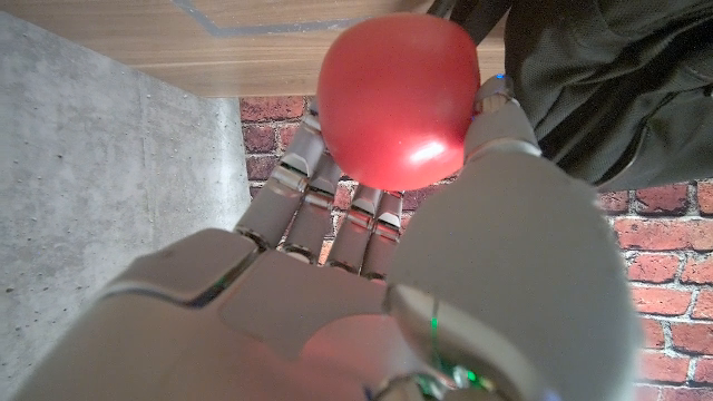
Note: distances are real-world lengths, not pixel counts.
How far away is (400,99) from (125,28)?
1.417 feet

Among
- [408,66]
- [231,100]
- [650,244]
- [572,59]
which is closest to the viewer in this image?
[408,66]

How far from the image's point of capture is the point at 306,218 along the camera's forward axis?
0.375 ft

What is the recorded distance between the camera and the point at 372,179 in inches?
4.50

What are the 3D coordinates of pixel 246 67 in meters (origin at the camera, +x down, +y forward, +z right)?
(-0.228, 0.431, -0.199)

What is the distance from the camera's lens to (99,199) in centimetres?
39.1

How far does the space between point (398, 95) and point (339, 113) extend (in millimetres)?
25

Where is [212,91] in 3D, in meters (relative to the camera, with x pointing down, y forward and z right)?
(-0.243, 0.556, -0.334)

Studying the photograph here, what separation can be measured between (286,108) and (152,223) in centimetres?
35.8

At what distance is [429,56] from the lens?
0.297 ft

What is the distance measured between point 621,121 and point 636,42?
49mm

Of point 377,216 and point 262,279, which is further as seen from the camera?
point 377,216

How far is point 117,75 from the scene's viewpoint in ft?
1.348

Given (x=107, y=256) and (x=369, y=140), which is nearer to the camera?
(x=369, y=140)

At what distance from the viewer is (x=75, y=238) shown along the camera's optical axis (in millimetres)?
362

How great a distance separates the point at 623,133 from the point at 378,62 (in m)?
0.199

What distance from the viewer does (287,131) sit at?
1.999ft

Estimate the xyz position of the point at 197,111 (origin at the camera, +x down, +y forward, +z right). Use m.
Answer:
(-0.212, 0.583, -0.385)

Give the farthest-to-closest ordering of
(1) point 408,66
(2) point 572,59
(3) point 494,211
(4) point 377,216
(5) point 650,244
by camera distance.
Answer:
1. (5) point 650,244
2. (2) point 572,59
3. (4) point 377,216
4. (1) point 408,66
5. (3) point 494,211

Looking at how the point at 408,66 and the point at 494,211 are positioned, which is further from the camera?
the point at 408,66

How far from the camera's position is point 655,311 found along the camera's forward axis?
527 mm

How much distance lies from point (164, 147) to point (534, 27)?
0.615m

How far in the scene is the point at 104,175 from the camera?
39.6 centimetres
